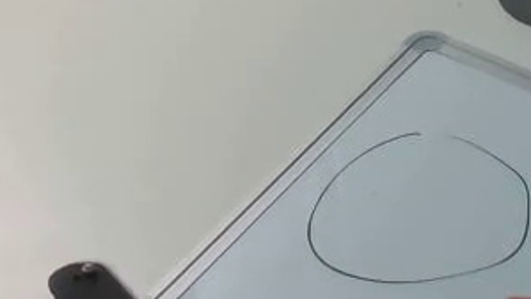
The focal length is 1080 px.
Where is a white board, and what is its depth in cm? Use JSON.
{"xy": [471, 182], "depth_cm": 67.1}
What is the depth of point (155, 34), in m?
0.79
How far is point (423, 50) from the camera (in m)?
0.76
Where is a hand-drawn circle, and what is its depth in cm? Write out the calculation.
Position in the image: (425, 209)
Edge pixels: (313, 208), (528, 208)
Size in the image = 528 - 313 = 215 px
Physical size ≈ 13.1 cm
Distance from the camera = focal length * physical size / size in the image = 1080 * 13.1 / 215 = 65.8 cm
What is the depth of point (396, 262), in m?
0.63
